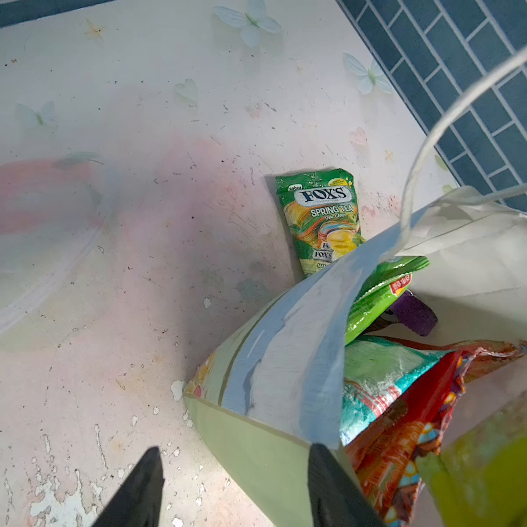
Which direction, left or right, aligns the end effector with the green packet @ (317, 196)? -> right
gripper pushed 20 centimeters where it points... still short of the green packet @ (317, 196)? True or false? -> True
